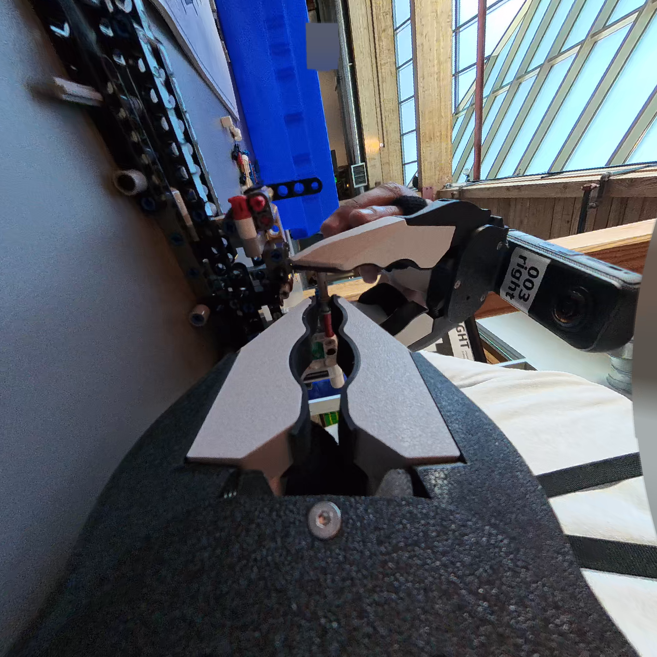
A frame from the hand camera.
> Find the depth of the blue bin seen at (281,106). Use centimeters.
35.5 cm
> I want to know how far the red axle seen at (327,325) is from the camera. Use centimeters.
13.2 cm
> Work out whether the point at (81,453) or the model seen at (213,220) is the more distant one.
the model seen at (213,220)
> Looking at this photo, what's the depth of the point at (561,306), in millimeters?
162 mm
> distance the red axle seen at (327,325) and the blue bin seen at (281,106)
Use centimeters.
36.7 cm
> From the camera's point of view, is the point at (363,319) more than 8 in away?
nope
